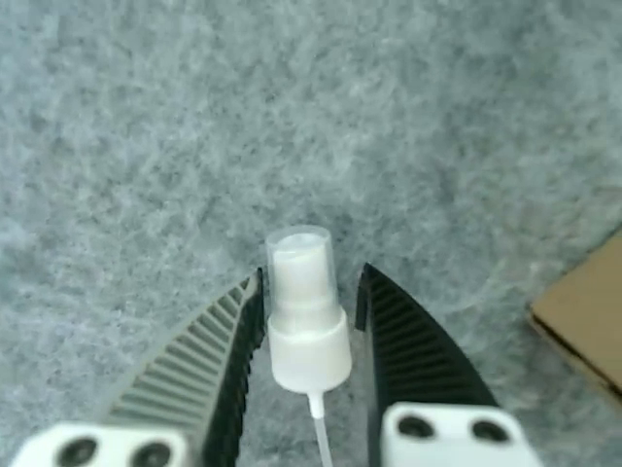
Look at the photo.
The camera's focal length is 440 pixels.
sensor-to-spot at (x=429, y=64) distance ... 11 centimeters
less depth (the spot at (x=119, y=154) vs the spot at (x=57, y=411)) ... the spot at (x=119, y=154)
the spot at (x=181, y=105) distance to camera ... 12 centimeters
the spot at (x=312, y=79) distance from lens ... 11 centimeters
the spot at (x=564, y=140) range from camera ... 12 centimeters
